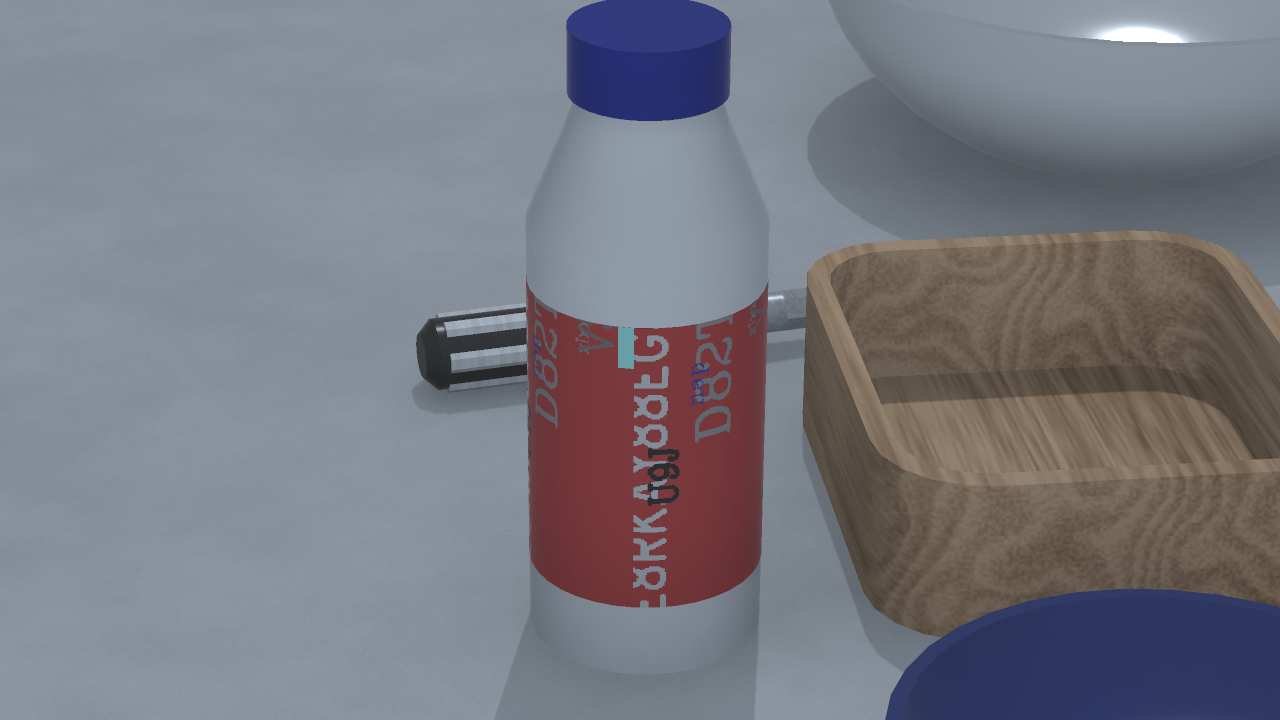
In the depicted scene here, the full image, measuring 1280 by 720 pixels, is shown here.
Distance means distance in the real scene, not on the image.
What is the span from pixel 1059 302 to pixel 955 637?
15.3cm

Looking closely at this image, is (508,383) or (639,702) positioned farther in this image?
(508,383)

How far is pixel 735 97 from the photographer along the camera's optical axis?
0.856 m

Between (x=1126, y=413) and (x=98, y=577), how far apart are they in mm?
230

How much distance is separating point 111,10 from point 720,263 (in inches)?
16.58

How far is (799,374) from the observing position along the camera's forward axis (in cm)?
69.8

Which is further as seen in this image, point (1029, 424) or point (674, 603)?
point (1029, 424)

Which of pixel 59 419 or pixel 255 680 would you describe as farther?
pixel 59 419

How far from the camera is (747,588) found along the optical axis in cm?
58.6

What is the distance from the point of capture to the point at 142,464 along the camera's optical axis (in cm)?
65.7

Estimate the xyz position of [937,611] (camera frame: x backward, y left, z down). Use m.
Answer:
(-0.591, -0.058, 0.049)

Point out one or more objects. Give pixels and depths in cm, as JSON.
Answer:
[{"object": "tray", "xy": [1045, 399], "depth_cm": 68.0}]

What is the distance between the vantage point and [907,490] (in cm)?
58.4

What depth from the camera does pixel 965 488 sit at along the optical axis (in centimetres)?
57.8

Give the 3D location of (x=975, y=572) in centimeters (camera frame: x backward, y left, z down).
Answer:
(-58.6, -6.5, 4.1)

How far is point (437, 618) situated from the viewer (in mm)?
599

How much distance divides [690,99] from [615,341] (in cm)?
4.7

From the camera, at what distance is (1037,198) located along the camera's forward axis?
0.792 metres
